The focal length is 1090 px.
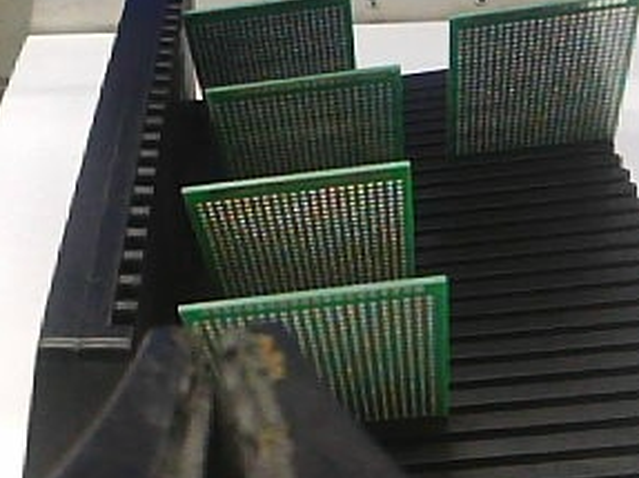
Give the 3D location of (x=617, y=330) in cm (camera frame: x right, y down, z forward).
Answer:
(8.6, 2.6, 33.1)

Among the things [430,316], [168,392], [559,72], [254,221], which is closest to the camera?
[168,392]

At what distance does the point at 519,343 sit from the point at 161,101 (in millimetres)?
126

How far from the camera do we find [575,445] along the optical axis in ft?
0.96

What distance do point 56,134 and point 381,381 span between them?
0.26m

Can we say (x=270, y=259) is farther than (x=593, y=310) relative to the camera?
No

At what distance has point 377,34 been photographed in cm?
57.7

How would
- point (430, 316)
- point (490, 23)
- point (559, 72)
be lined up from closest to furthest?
point (430, 316) < point (490, 23) < point (559, 72)

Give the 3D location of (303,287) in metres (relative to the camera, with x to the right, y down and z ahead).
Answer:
(-0.005, 0.014, 0.321)

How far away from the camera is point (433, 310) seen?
0.26m

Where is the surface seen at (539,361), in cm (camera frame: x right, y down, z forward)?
(6.2, 3.4, 32.2)

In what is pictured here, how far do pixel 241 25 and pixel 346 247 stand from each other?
11.3cm

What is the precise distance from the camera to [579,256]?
0.36 metres

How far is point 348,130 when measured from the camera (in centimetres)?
35.2

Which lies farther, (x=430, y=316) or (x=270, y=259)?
(x=270, y=259)

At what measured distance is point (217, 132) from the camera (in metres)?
0.35

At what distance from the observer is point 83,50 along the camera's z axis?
22.12 inches

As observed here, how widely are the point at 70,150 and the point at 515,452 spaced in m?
0.26

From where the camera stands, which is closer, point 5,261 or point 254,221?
point 254,221

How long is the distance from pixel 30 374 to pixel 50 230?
8.4cm

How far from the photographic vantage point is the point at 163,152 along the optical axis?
0.30 m

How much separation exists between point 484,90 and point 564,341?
0.334 ft

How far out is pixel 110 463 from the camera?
0.301ft
